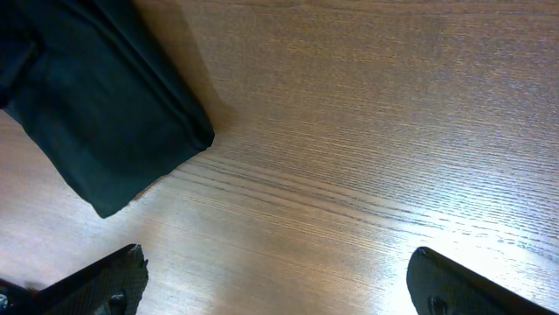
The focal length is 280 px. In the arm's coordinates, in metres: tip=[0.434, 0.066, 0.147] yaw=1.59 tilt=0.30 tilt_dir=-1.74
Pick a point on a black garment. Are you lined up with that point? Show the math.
Black garment: pixel (101, 103)
Going straight down, the gripper lands at: (333, 133)
Gap right in the picture ≈ -0.230 m
Gap up in the picture ≈ 0.013 m
Picture right, in the arm's axes = (cos(yaw), sin(yaw)) = (cos(1.59), sin(1.59)) = (-0.019, 1.000)
Picture up, in the arm's axes = (-sin(yaw), cos(yaw)) = (-1.000, -0.019)
Move = gap right × picture right + gap up × picture up = -0.230 × (-0.019, 1.000) + 0.013 × (-1.000, -0.019) = (-0.009, -0.230) m
New position = tip + move = (0.434, 0.066) + (-0.009, -0.230) = (0.425, -0.164) m
Length of the move = √((-0.009)² + (-0.230)²) = 0.230 m
Lined up (within 0.02 m)? 0.230 ≥ 0.02, so no
